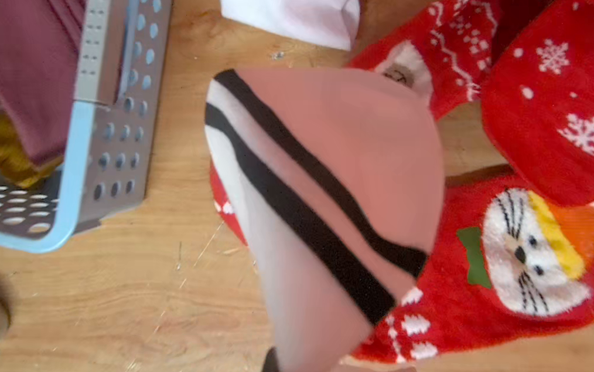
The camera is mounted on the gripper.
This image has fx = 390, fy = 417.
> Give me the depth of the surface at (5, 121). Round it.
26 cm
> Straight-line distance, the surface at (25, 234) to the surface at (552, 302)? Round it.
26 cm
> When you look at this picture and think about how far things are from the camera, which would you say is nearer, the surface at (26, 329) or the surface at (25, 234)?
the surface at (25, 234)
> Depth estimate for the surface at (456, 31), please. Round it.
20 cm
